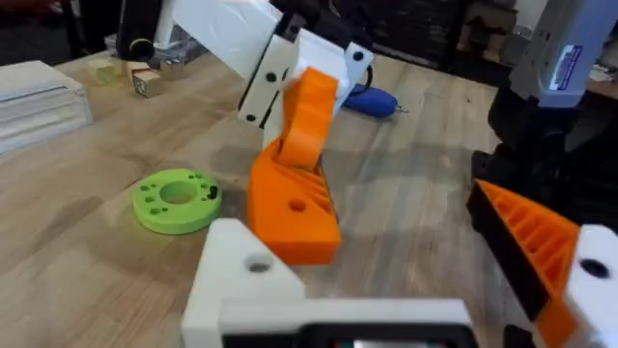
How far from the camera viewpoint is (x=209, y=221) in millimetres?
363

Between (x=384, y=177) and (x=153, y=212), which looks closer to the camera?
(x=153, y=212)

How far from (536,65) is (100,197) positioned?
19.09 inches

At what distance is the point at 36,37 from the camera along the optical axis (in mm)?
2682

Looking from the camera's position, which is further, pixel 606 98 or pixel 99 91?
pixel 606 98

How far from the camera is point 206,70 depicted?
0.679 m

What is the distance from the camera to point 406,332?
0.078 m

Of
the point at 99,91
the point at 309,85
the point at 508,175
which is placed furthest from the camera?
the point at 99,91

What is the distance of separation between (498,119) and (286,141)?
362 mm

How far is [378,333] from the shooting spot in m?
0.078

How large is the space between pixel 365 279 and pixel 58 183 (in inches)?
13.46

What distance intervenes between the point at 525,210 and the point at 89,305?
0.310 metres

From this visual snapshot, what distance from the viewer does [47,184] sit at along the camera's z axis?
1.237 ft

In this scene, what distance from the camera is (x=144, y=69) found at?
1.865ft

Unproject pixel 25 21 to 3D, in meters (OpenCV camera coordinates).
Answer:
(-2.313, -1.281, 2.897)

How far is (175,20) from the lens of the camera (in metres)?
0.271

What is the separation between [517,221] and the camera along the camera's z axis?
144mm

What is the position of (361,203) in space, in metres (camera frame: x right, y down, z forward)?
(0.068, 0.032, 0.435)

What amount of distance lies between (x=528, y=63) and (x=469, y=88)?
46.1cm

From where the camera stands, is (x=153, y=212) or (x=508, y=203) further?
(x=153, y=212)

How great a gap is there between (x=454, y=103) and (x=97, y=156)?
0.654 meters

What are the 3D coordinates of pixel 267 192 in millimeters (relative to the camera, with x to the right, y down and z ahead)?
(-15, 6, 138)

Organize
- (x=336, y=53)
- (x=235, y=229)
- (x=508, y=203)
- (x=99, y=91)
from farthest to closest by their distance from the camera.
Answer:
(x=99, y=91) > (x=336, y=53) > (x=508, y=203) > (x=235, y=229)
